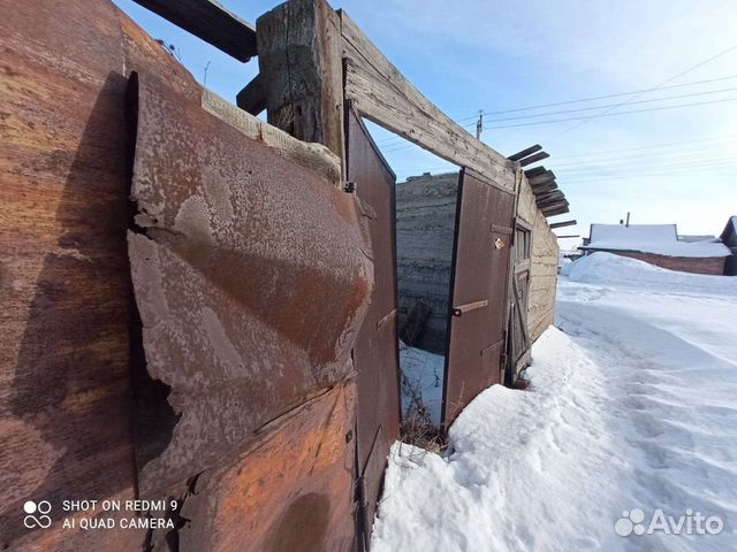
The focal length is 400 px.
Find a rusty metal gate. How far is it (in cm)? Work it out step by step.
Location: (374, 323)
Edges: (350, 109), (364, 544)
Size in the image = √((364 - 350)² + (544 - 109)²) = 435 px
True size ≈ 231.2 cm
Depth = focal length × true size / size in the image = 400 × 231.2 / 435 = 212.6 cm
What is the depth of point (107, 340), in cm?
91.7
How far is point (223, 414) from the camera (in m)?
0.960
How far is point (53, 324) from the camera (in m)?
0.851
